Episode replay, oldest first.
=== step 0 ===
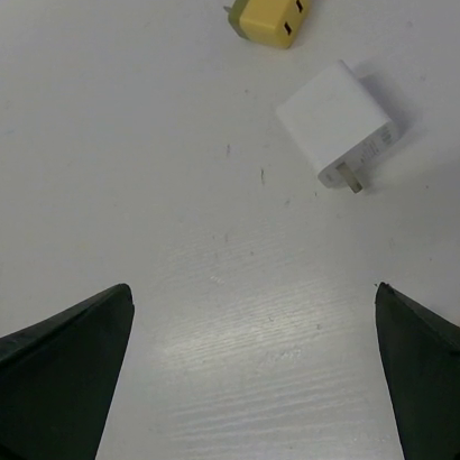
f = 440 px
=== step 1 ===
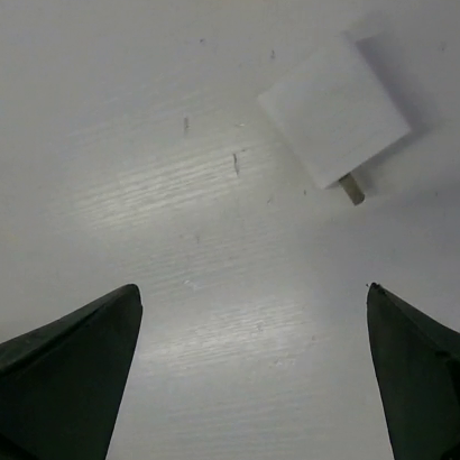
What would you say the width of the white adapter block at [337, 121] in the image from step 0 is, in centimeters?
That'd be about 5.2 cm.
